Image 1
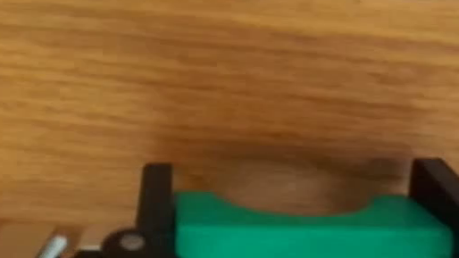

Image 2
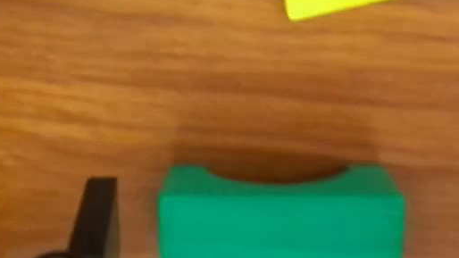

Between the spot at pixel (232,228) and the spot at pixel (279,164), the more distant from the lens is the spot at pixel (279,164).
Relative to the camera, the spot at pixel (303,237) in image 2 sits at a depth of 15.7cm.
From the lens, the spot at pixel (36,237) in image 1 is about 11.8cm away.
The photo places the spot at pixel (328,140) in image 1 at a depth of 17.6cm.
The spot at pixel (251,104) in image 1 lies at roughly 17.3cm from the camera.
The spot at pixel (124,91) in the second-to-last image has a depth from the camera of 17.1cm.
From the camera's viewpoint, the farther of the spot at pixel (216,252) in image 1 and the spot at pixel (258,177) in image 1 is the spot at pixel (258,177) in image 1.
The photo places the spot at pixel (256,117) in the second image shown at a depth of 18.5cm.
